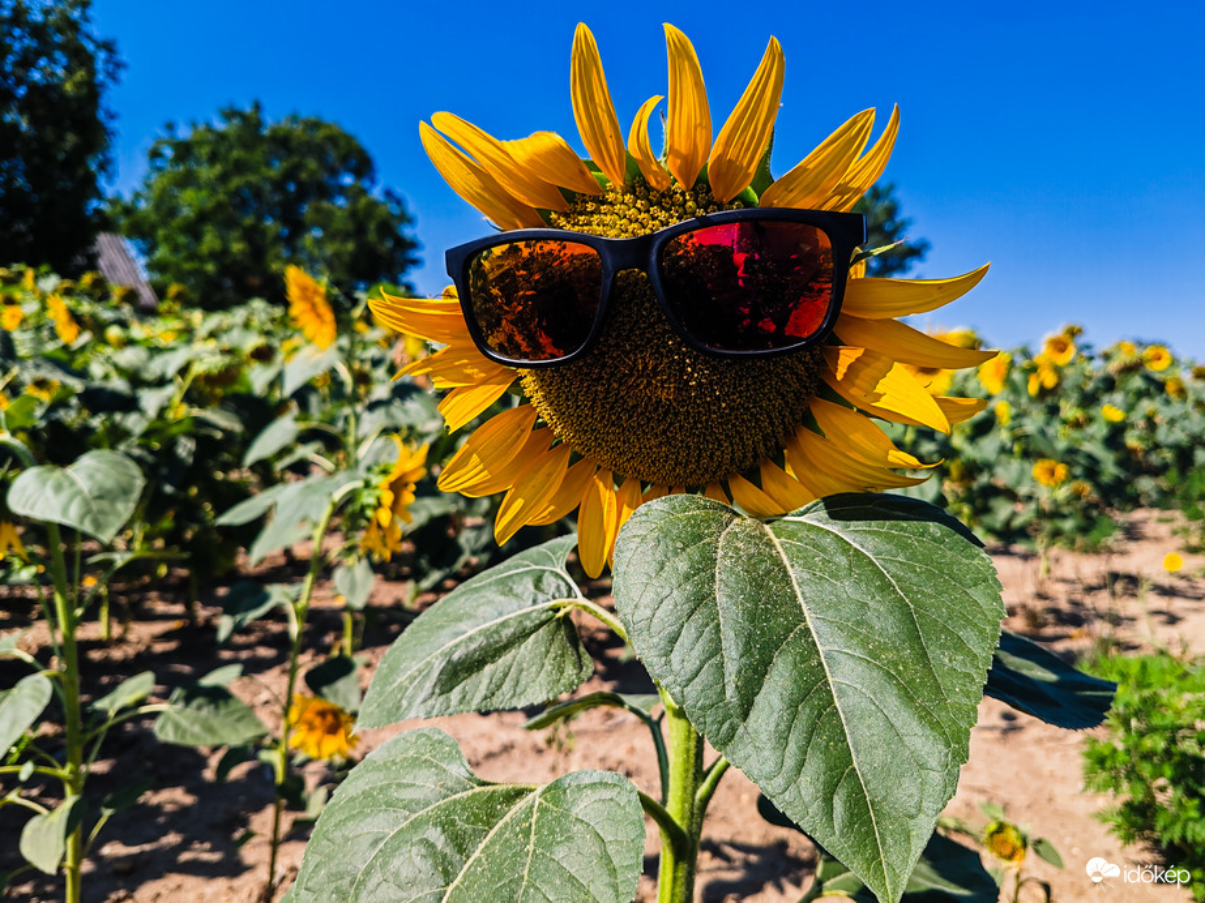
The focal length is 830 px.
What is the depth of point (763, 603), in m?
0.225
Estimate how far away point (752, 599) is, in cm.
22.5
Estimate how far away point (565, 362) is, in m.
0.296
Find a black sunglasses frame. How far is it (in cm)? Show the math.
Position in the image: (649, 262)
Edge pixels: (457, 294), (864, 239)
Size in pixels = √((864 − 457)² + (294 − 239)²) = 411 px
Physical size ≈ 13.7 cm
Depth = focal length × physical size ÷ size in pixels = 830 × 13.7 ÷ 411 = 27.7 cm
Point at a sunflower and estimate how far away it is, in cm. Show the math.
Position in the image: (641, 359)
Edge pixels: (370, 302), (975, 411)
Size in pixels = √((975 − 370)² + (411 − 302)²) = 615 px
Physical size ≈ 22.1 cm
Depth = focal length × physical size ÷ size in pixels = 830 × 22.1 ÷ 615 = 29.8 cm
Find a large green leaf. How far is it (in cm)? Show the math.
Position in the image: (486, 643)
Edge pixels: (360, 717), (577, 591)
Size in pixels = √((577 − 360)² + (717 − 591)²) = 251 px
Physical size ≈ 10.2 cm
Depth = focal length × physical size ÷ size in pixels = 830 × 10.2 ÷ 251 = 33.7 cm
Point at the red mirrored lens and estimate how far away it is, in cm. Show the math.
Position in the image: (750, 283)
Edge pixels: (662, 285), (832, 283)
Size in pixels = √((832 − 662)² + (285 − 283)²) = 170 px
Physical size ≈ 5.7 cm
Depth = focal length × physical size ÷ size in pixels = 830 × 5.7 ÷ 170 = 27.8 cm
